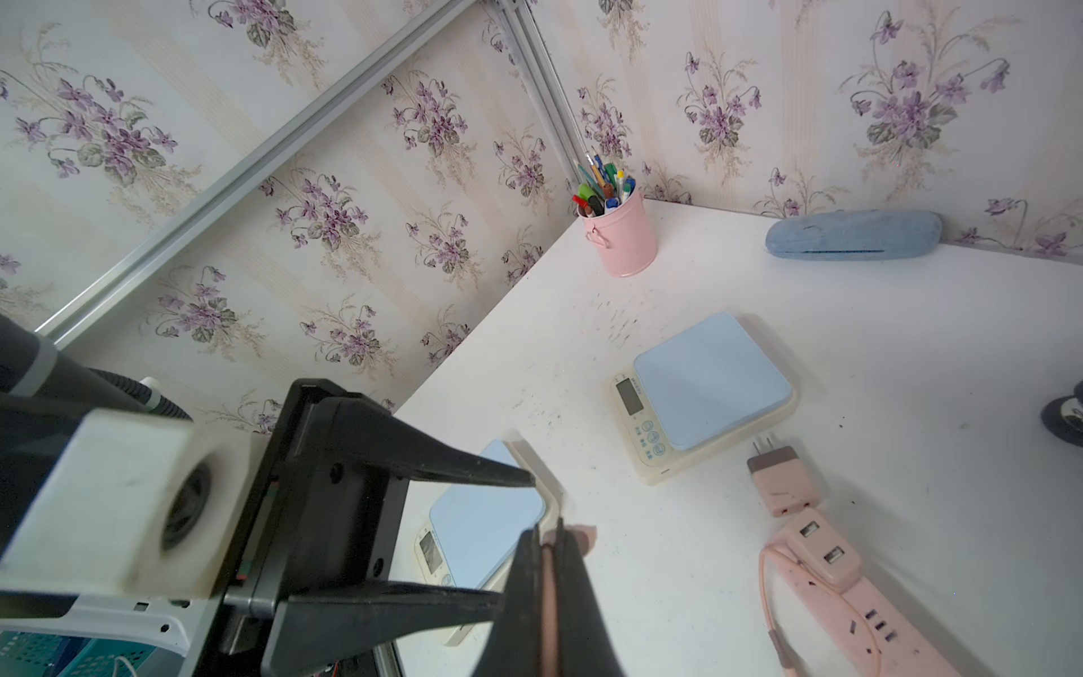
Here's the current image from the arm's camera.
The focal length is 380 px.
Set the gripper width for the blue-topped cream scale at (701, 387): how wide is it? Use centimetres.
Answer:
16.7 cm
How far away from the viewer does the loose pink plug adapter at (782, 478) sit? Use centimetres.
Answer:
32.7 cm
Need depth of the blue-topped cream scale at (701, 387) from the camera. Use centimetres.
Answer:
40.4 cm
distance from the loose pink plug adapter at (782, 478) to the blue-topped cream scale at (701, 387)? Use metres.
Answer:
0.107 m
